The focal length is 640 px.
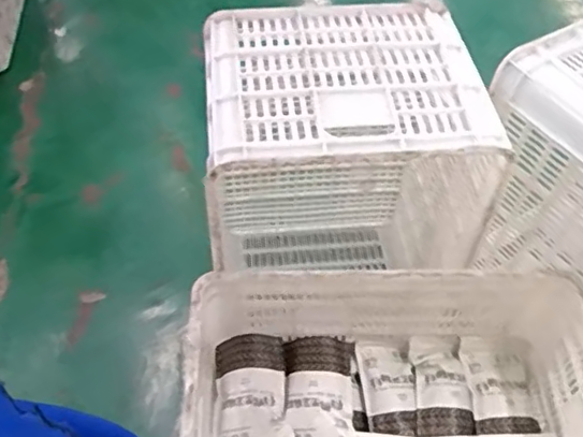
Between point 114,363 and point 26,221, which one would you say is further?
point 26,221

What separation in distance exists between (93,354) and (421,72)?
2.792 ft

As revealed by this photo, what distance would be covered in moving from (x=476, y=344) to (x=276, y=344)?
0.362 m

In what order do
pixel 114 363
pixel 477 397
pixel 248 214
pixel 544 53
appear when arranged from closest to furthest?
1. pixel 544 53
2. pixel 477 397
3. pixel 114 363
4. pixel 248 214

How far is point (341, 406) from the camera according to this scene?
1.057m

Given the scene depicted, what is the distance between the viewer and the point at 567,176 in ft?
3.174

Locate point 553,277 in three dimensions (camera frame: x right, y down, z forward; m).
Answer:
(0.418, 0.094, 1.019)

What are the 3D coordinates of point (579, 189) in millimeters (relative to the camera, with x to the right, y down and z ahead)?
(431, -43, 962)

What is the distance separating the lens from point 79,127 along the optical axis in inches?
66.03

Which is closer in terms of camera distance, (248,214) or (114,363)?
(114,363)

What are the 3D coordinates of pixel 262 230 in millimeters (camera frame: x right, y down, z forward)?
(-68, 28, 1498)

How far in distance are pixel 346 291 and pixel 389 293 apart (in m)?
0.072

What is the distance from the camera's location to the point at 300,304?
106.1cm

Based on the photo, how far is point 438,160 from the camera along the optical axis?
111.9 centimetres

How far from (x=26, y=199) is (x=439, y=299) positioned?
1091mm

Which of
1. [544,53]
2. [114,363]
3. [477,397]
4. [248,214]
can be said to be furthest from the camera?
[248,214]

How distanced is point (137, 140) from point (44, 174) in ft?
0.845

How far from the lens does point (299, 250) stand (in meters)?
1.468

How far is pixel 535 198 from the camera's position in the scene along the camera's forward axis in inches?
40.37

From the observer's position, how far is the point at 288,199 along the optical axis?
142.5cm

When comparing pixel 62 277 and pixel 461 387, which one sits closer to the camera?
pixel 461 387

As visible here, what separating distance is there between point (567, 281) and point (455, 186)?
23.3 cm

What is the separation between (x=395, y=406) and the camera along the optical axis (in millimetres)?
1101
